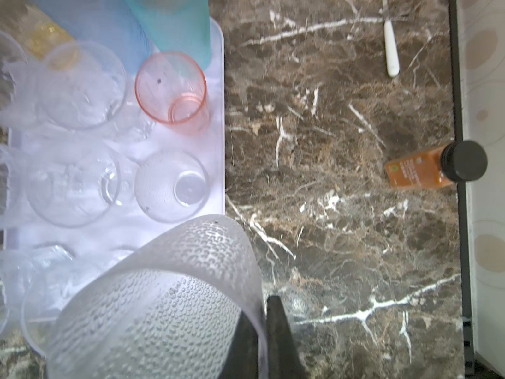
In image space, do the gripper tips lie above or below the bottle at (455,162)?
below
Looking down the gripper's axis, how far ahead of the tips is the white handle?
approximately 32.7 centimeters
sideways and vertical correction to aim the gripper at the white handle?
20.3 centimeters right, 13.1 centimeters up
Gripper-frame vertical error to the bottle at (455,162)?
1.0 centimeters up
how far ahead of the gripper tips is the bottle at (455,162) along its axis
approximately 14.5 centimeters
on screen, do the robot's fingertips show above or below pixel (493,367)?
above
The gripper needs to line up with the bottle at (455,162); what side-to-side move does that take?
20.4 centimeters right
